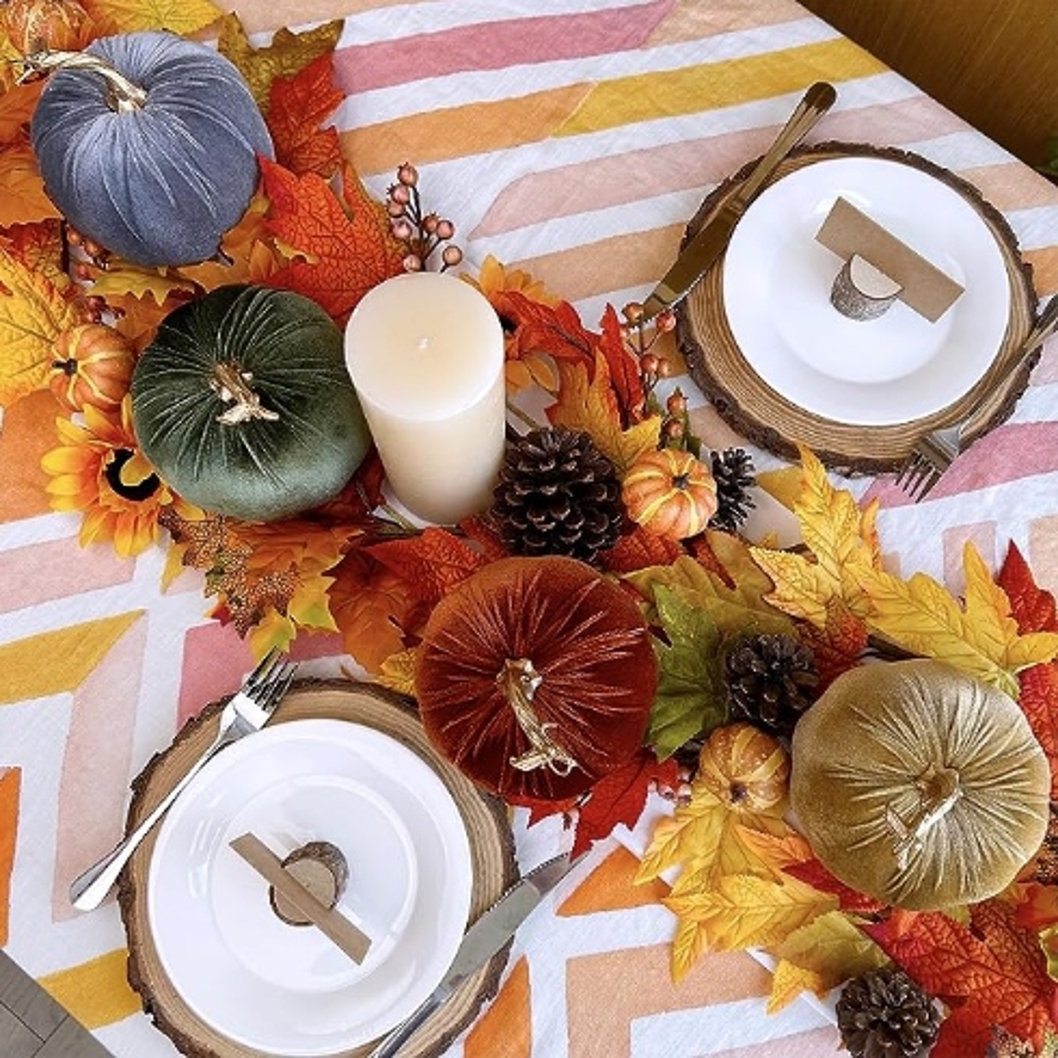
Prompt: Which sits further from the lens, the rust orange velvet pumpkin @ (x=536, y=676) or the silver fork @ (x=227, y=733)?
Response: silver fork

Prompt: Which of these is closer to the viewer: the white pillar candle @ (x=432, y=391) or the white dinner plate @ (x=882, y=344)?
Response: white pillar candle

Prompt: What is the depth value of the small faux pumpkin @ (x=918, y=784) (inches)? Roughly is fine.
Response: 36

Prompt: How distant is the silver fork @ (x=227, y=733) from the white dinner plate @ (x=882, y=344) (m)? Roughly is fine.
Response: 0.51

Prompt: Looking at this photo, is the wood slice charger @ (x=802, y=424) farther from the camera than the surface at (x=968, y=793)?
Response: yep

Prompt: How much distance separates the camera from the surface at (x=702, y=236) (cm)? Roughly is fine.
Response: 116

